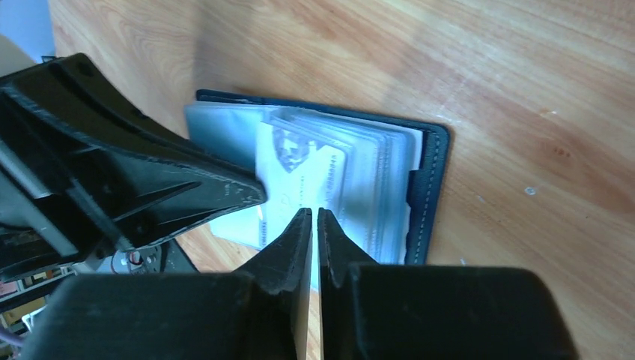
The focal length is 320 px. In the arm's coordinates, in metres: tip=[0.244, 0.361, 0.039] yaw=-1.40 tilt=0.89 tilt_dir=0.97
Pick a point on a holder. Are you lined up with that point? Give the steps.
Holder: at (427, 187)
Going straight down, the gripper lands at: (338, 200)
Gap right in the picture ≈ 0.048 m
Gap up in the picture ≈ 0.019 m
Picture right, in the arm's axes = (cos(yaw), sin(yaw)) = (cos(-1.40), sin(-1.40)) = (0.170, -0.985)
Picture up, in the arm's axes = (-sin(yaw), cos(yaw)) = (0.985, 0.170)
Move = gap right × picture right + gap up × picture up = 0.048 × (0.170, -0.985) + 0.019 × (0.985, 0.170) = (0.027, -0.044) m
New position = tip + move = (0.244, 0.361) + (0.027, -0.044) = (0.271, 0.317) m
Length of the move = √(0.027² + (-0.044)²) = 0.052 m
Lined up (within 0.02 m)? 0.052 ≥ 0.02, so no
